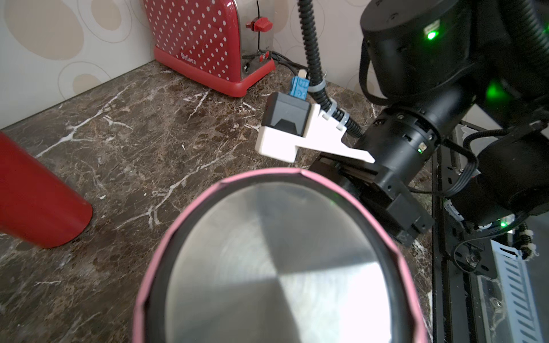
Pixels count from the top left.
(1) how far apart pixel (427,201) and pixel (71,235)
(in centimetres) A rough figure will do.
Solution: 54
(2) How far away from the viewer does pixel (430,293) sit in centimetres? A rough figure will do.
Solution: 26
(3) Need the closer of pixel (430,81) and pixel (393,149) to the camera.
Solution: pixel (430,81)
